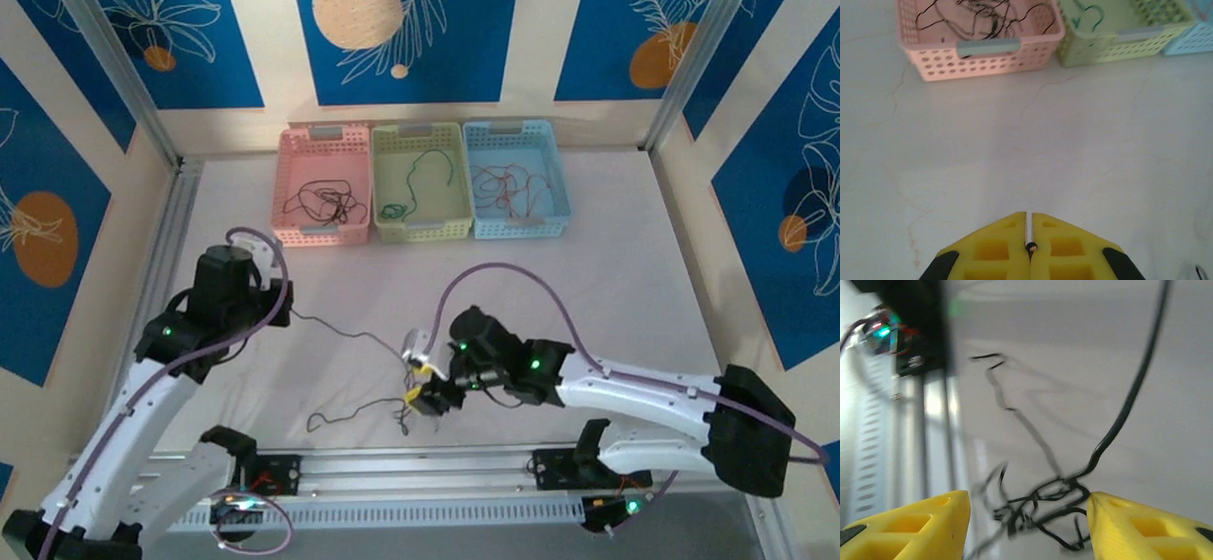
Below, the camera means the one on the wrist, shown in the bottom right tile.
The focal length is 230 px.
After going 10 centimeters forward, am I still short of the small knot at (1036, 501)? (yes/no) No
